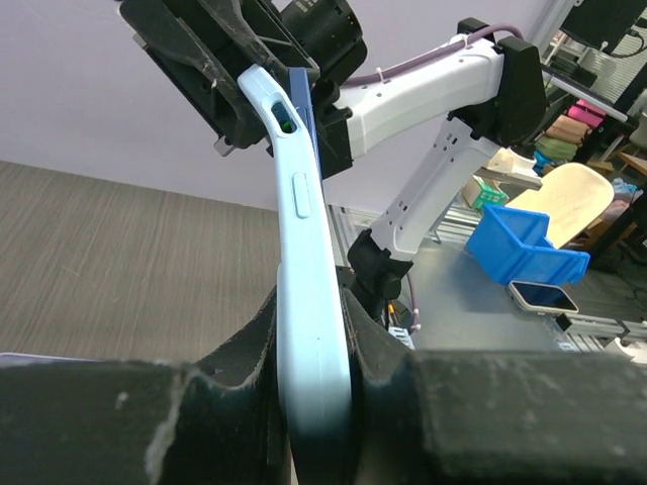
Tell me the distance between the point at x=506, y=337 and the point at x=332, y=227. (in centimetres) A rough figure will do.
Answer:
40
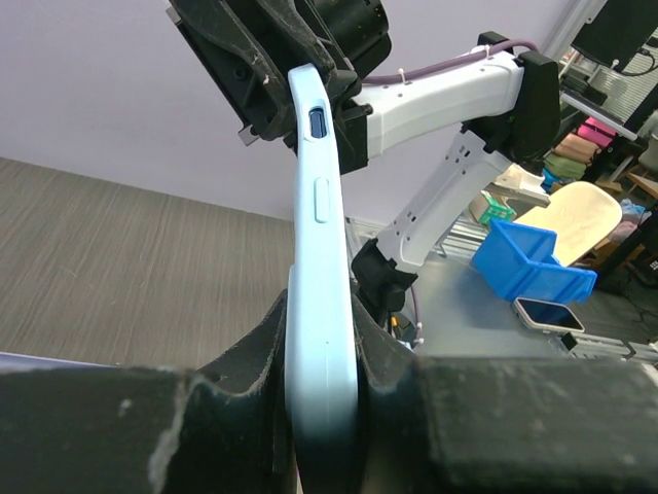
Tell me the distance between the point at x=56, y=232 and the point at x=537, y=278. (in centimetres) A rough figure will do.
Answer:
86
